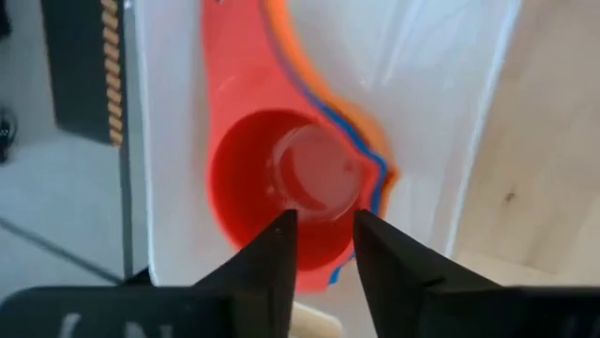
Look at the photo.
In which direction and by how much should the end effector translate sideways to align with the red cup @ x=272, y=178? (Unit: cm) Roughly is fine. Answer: Left by 3 cm
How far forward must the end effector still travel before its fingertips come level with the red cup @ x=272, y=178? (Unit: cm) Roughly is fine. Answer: Approx. 5 cm
